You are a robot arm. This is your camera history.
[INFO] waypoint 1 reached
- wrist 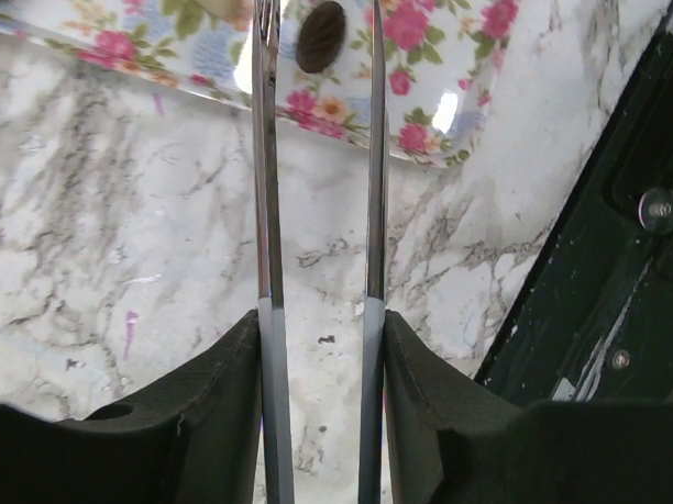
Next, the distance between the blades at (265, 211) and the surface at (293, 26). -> 16 centimetres
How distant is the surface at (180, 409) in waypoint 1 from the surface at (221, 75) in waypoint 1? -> 21 centimetres
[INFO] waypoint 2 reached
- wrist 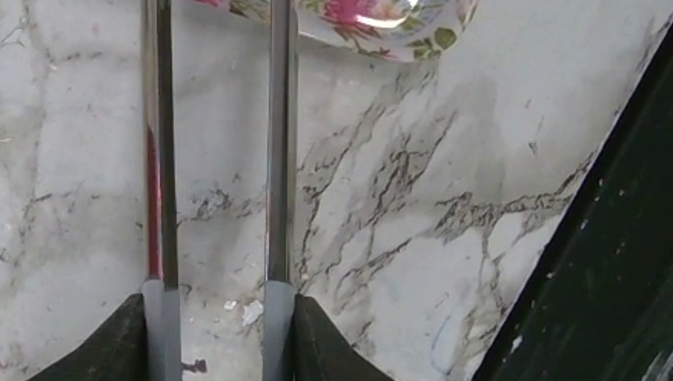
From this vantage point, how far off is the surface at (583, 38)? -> 24 centimetres
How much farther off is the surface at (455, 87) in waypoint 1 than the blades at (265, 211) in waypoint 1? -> 13 centimetres
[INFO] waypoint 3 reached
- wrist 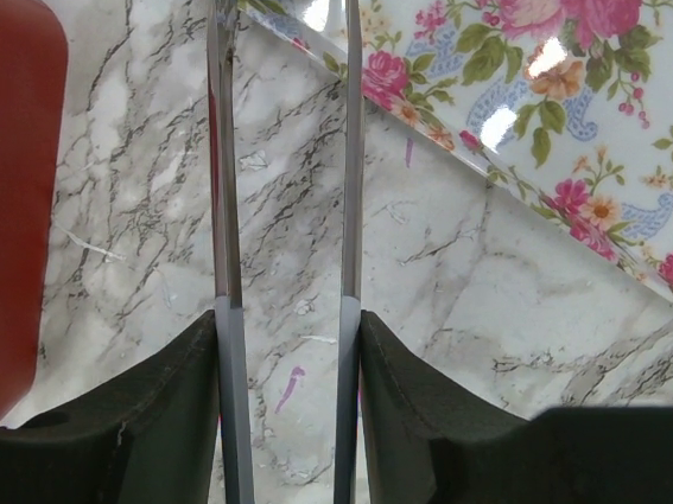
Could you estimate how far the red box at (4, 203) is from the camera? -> 17 centimetres
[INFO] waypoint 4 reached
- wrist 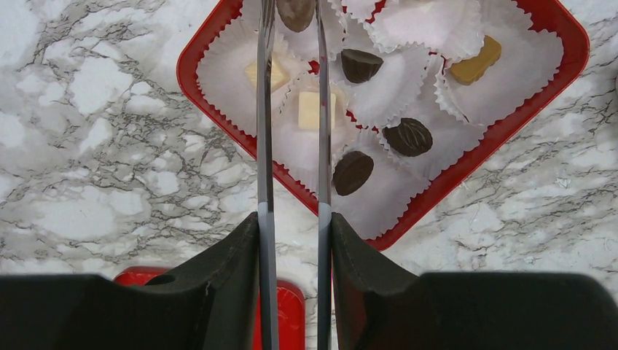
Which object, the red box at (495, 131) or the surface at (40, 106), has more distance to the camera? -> the surface at (40, 106)
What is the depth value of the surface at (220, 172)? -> 27 centimetres
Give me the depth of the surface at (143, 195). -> 28 centimetres
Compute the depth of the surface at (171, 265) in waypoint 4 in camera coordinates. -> 29 centimetres
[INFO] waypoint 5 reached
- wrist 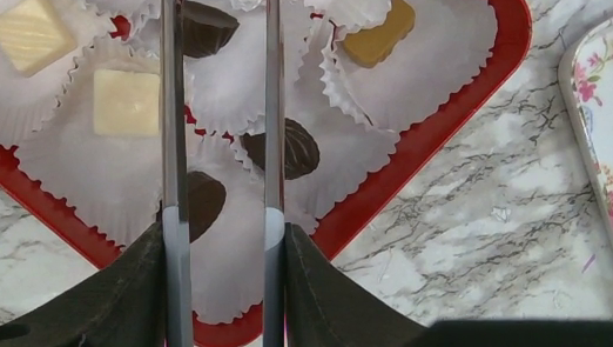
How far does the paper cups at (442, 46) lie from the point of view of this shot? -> 24 centimetres
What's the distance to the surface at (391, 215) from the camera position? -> 27 centimetres
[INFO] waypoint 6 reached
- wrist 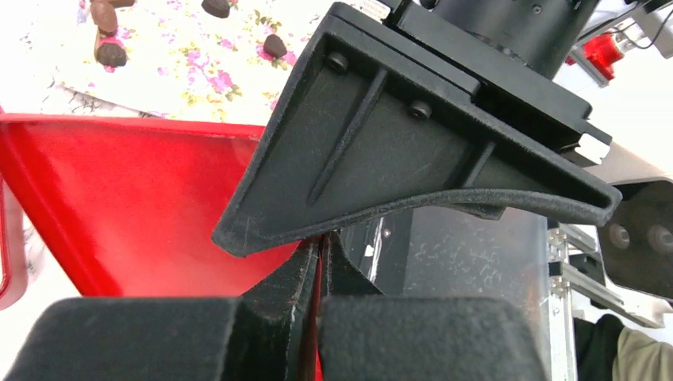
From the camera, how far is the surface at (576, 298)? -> 83 centimetres
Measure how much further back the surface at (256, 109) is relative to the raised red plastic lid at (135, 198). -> 29 centimetres
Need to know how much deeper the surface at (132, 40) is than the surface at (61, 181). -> 22 centimetres
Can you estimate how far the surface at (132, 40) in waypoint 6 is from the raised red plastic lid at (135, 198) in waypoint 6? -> 32 centimetres
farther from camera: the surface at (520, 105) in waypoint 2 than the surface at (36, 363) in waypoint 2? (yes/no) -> yes
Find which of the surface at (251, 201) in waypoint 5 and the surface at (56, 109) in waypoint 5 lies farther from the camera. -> the surface at (251, 201) in waypoint 5
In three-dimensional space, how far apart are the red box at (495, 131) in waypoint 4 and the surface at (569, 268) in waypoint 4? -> 15 centimetres
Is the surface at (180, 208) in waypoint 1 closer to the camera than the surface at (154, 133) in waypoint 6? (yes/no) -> no
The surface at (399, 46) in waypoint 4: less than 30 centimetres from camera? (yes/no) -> yes
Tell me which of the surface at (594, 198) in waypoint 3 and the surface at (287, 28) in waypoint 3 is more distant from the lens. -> the surface at (594, 198) in waypoint 3
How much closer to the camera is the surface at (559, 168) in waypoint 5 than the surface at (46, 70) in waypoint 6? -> 6 centimetres
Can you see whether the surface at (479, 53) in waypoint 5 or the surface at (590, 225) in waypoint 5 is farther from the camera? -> the surface at (590, 225) in waypoint 5
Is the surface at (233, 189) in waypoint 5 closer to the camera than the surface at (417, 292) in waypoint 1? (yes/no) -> yes
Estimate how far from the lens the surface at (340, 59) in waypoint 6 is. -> 10 centimetres
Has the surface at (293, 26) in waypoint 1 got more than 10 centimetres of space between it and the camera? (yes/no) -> yes
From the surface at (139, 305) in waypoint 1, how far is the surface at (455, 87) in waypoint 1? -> 21 centimetres
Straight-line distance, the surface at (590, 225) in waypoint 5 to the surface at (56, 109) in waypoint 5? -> 28 centimetres
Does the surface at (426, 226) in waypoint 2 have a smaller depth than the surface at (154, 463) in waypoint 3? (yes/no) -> no
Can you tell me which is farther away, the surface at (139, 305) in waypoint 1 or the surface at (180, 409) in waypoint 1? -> the surface at (139, 305) in waypoint 1
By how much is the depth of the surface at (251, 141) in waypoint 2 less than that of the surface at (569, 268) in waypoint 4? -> 6 centimetres
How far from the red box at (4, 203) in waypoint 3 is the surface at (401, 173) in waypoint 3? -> 15 centimetres
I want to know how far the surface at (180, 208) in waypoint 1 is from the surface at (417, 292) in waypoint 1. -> 14 centimetres
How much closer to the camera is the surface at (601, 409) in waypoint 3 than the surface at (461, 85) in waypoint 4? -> 19 centimetres
